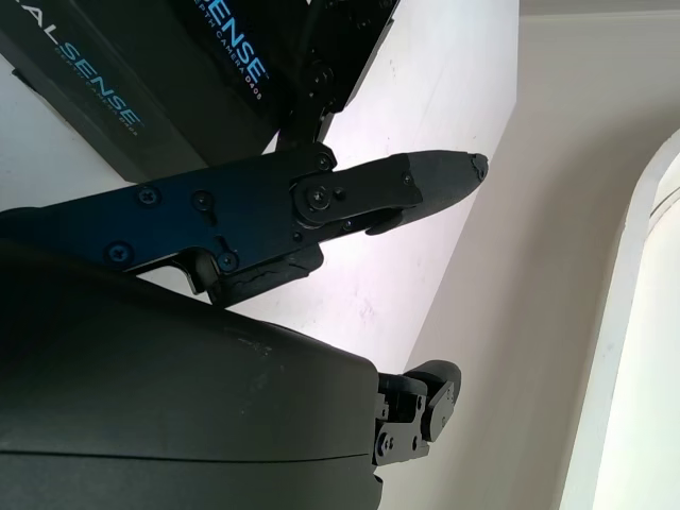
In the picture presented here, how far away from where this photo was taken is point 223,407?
6.4cm

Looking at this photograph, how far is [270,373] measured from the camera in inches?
2.80

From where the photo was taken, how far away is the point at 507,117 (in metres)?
0.763

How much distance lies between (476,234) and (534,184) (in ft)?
0.426

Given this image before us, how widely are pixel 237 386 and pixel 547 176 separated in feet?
2.458

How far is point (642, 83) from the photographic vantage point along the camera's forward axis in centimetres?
69.9

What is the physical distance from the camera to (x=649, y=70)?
0.702 m

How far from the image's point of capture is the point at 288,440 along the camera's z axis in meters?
0.074

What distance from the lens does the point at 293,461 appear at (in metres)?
0.075

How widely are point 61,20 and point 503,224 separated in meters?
0.680

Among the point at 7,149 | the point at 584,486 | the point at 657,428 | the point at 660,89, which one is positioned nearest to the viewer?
the point at 7,149

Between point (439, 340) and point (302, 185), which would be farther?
point (439, 340)

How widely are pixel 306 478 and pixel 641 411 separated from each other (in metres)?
0.660

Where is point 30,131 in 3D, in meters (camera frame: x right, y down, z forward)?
(-0.122, -0.048, 0.158)

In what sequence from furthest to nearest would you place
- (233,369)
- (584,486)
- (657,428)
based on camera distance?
(657,428) → (584,486) → (233,369)

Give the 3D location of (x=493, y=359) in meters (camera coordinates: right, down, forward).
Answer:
(0.225, 0.161, 0.648)

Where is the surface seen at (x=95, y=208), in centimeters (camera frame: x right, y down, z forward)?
(-4.2, -0.8, 6.8)

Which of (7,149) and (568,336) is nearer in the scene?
(7,149)

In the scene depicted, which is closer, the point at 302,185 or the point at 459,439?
the point at 302,185

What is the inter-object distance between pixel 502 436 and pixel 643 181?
404 mm

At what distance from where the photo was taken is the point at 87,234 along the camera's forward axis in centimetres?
6.8

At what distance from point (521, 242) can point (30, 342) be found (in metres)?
0.718

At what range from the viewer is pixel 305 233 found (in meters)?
0.088
